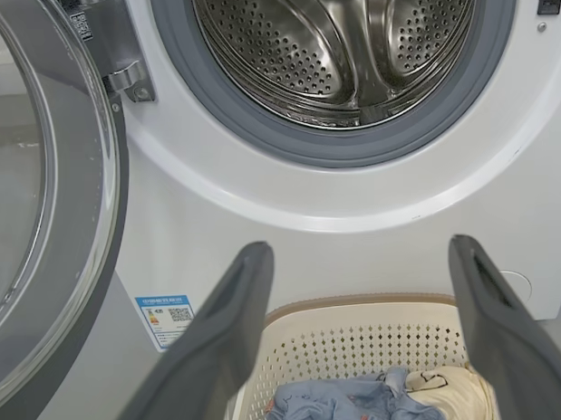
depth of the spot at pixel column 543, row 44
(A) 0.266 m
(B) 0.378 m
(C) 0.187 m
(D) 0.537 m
B
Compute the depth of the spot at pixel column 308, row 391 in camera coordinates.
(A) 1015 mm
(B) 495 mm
B
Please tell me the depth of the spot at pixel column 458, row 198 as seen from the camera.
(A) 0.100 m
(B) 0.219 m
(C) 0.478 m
C
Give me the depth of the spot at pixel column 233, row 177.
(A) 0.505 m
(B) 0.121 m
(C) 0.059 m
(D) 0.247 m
A
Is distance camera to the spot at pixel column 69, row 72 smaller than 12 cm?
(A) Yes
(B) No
B
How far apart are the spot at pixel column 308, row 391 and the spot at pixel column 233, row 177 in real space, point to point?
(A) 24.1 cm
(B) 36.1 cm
A
